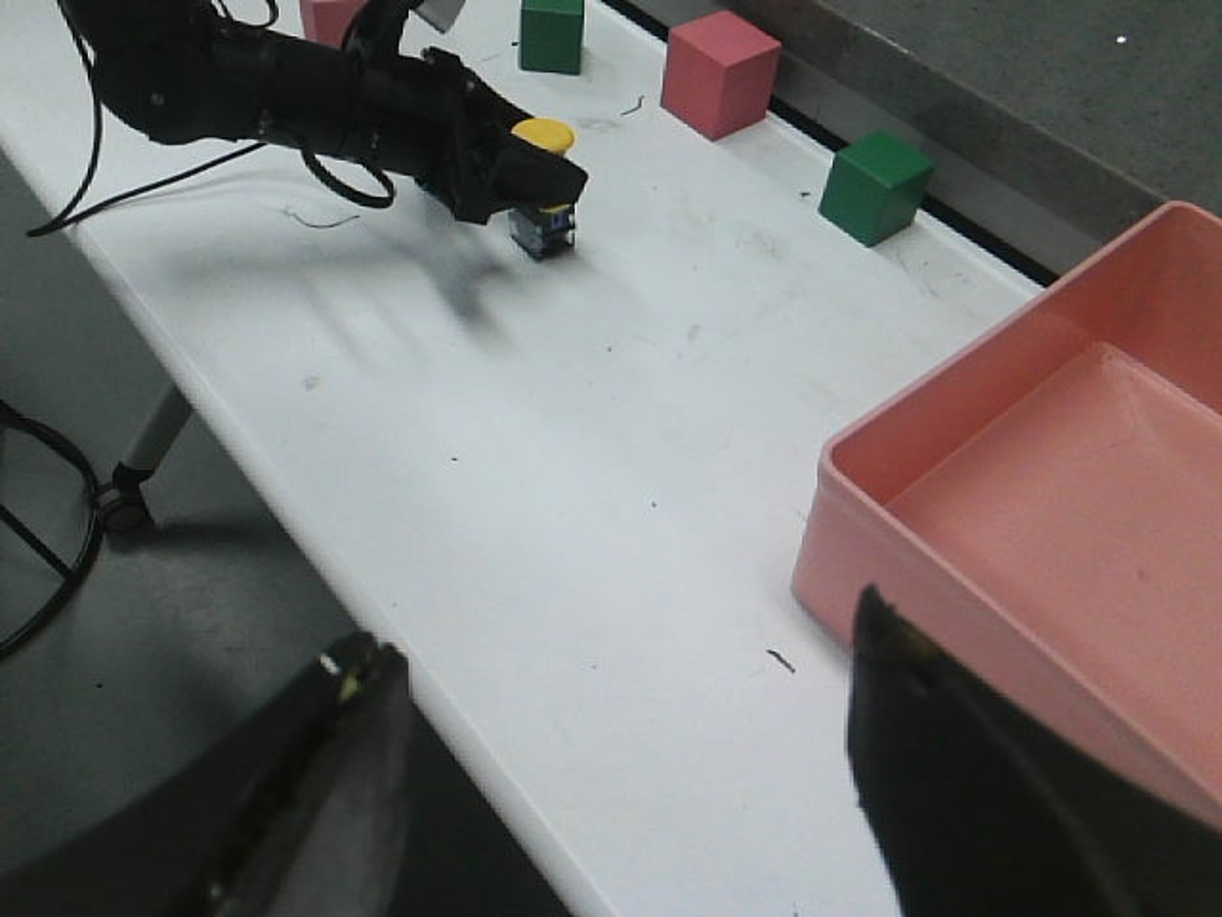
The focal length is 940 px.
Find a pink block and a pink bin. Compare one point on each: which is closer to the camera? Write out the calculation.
Pink block: at (722, 62), depth ≈ 66.7 cm
Pink bin: at (1028, 501), depth ≈ 50.9 cm
Depths: 50.9 < 66.7
Closer: pink bin
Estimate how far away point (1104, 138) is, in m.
0.581
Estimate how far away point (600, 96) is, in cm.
73.6
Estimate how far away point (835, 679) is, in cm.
44.1
